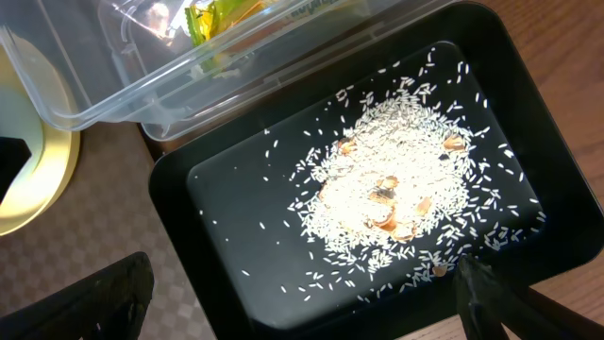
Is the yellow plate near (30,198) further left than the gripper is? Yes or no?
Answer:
Yes.
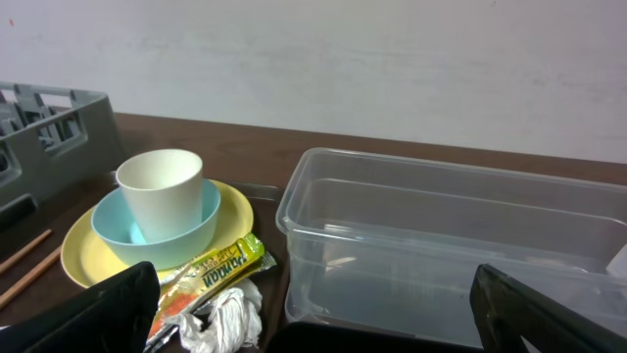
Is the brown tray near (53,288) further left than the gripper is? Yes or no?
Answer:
Yes.
